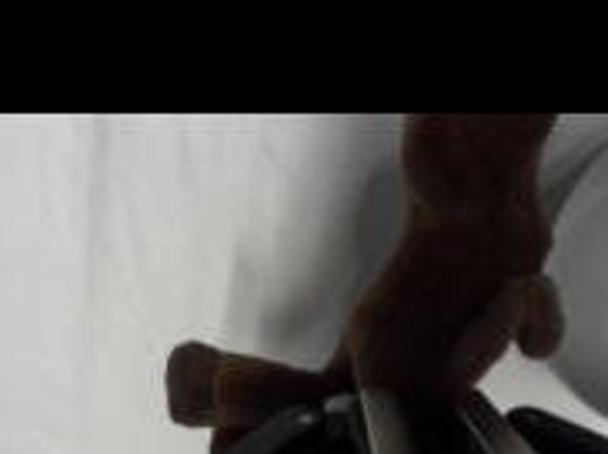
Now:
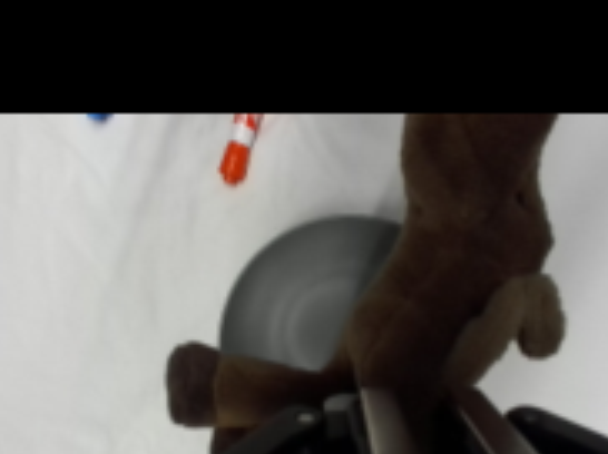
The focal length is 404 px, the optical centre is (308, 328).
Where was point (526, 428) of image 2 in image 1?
on the gripper
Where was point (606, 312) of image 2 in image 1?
out of view
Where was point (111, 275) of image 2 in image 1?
[322, 249]
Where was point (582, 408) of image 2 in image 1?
out of view
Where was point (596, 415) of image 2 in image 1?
out of view
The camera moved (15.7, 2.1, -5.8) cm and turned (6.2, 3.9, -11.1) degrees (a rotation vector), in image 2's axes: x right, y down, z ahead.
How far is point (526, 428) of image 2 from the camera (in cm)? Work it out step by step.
Same point in image 1: it moves with the camera, so can't triangulate
Depth by eye ≈ 10.5 cm
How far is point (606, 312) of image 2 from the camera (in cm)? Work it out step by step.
Same point in image 1: out of view, so can't triangulate
Depth by eye ≈ 32.9 cm
